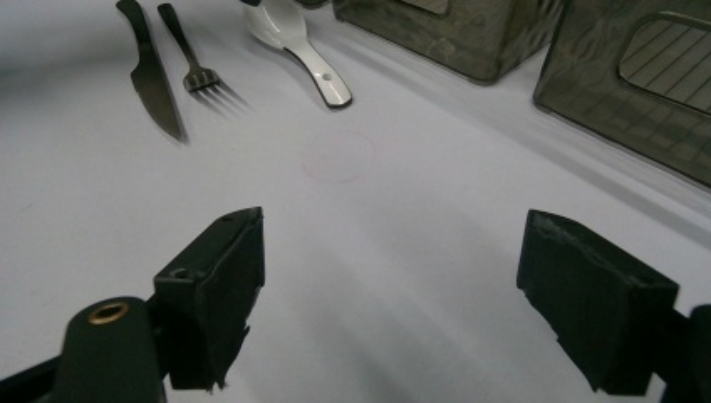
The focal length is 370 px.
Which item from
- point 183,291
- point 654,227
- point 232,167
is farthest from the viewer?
point 232,167

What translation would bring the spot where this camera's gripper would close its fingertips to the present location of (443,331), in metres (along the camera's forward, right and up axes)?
(0.018, 0.023, -0.040)

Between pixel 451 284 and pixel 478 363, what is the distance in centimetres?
3.0

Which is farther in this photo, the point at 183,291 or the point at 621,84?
the point at 621,84

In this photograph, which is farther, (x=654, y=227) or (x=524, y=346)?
(x=654, y=227)

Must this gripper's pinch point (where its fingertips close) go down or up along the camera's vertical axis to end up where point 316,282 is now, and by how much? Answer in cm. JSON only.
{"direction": "down", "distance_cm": 2.6}

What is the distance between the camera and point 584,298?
0.074 m

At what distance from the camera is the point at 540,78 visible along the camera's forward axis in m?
0.195

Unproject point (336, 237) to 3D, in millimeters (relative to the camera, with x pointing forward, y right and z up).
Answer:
(160, -8, -16)

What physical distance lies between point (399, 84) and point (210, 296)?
0.636 feet

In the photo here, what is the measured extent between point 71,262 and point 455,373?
0.561 ft

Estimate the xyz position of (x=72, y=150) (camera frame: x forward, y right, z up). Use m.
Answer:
(0.216, -0.169, 0.031)

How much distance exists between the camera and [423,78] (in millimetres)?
230

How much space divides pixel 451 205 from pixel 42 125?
10.30 inches

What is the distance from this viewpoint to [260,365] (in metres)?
0.129

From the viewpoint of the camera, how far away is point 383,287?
144 millimetres

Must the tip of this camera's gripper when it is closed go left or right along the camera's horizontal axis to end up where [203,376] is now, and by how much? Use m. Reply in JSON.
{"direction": "left", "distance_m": 0.036}

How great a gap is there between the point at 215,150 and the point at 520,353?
6.96 inches

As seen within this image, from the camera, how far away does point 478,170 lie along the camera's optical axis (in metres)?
0.178

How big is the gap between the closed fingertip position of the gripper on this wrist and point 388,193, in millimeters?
62

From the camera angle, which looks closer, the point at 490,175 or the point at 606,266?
the point at 606,266

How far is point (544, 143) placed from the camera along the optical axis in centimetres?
18.5

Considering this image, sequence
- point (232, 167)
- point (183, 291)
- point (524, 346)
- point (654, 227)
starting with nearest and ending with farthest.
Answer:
point (183, 291), point (524, 346), point (654, 227), point (232, 167)

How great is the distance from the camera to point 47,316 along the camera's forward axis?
14.9 cm

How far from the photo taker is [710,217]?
150 mm

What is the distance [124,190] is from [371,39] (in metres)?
0.190

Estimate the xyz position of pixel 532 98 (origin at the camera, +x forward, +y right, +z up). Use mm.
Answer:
(209, 102, 59)
